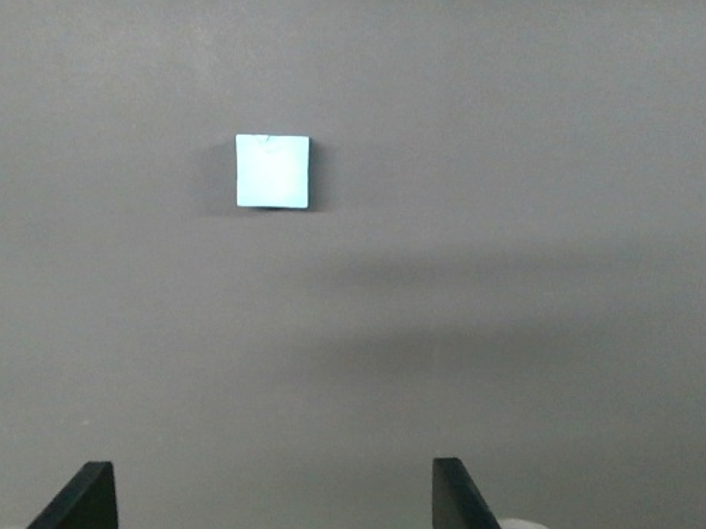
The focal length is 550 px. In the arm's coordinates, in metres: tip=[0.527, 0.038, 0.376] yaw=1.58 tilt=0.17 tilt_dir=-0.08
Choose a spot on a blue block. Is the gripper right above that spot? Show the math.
Blue block: at (272, 163)
Going straight down, the gripper lands at: (305, 254)
Offset right in the picture ≈ -0.025 m
Offset up in the picture ≈ 0.088 m
Picture right, in the arm's axes = (cos(yaw), sin(yaw)) = (cos(1.58), sin(1.58)) = (-0.009, 1.000)
Picture up, in the arm's axes = (-sin(yaw), cos(yaw)) = (-1.000, -0.009)
Move = offset right × picture right + offset up × picture up = -0.025 × (-0.009, 1.000) + 0.088 × (-1.000, -0.009) = (-0.088, -0.026) m
Target = tip + move = (0.527, 0.038) + (-0.088, -0.026) = (0.439, 0.012) m
Length of the move = √((-0.088)² + (-0.026)²) = 0.092 m
Lined up (within 0.02 m)? 0.092 ≥ 0.02, so no
